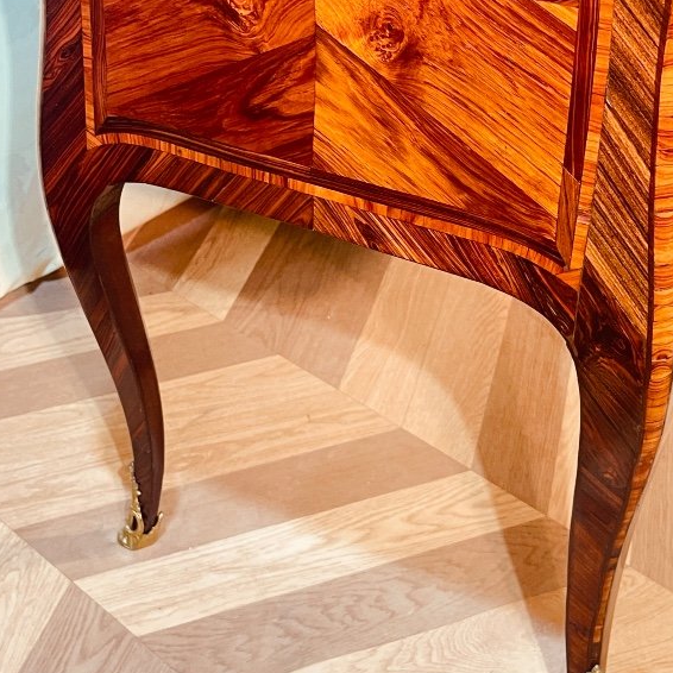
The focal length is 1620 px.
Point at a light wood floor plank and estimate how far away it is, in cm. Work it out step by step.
Position in the image: (302, 553)
Edge pixels: (96, 601), (520, 502)
Span in the image = √((520 - 96)² + (601 - 502)²) = 435 px
Physical span ≈ 46.1 cm
Distance from the camera = focal length × physical span / span in the image = 1620 × 46.1 / 435 = 171.7 cm
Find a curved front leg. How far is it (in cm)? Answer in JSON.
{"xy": [601, 501], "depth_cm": 136.5}
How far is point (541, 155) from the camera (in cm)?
127.5
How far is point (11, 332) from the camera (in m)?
2.045
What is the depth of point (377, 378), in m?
1.991
